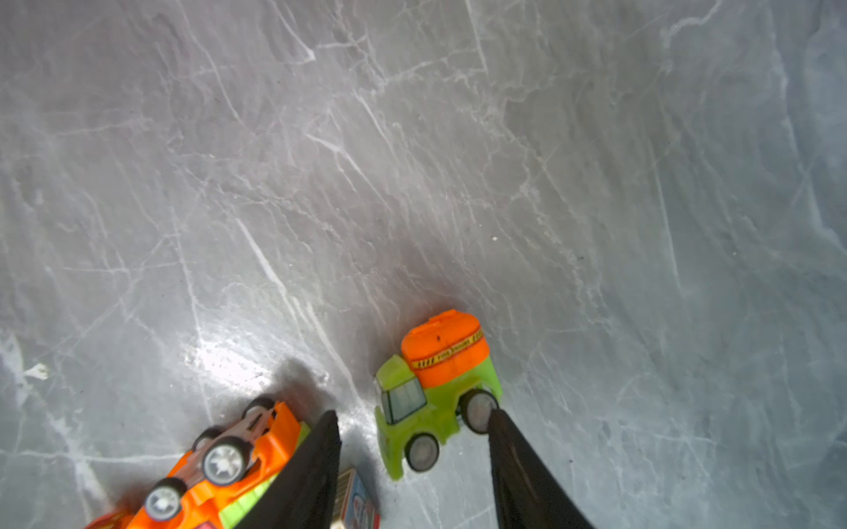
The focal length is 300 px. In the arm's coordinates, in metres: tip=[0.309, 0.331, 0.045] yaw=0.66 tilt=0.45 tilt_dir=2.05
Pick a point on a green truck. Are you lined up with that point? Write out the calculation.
Green truck: at (435, 393)
Where the gripper would land: (416, 427)
Gap right in the picture: about 0.007 m
Gap up in the picture: about 0.009 m
Picture right, in the arm's axes = (cos(yaw), sin(yaw)) = (cos(0.66), sin(0.66)) = (0.790, 0.613)
Picture up, in the arm's axes = (-sin(yaw), cos(yaw)) = (-0.613, 0.790)
Move = gap right * picture right + gap up * picture up = 0.007 * (0.790, 0.613) + 0.009 * (-0.613, 0.790) = (0.000, 0.011) m
Target = tip + move = (0.309, 0.331) + (0.000, 0.011) = (0.309, 0.342) m
Length of the move = sqrt(0.000^2 + 0.011^2) = 0.011 m
Lined up (within 0.02 m)? 0.011 < 0.02, so yes
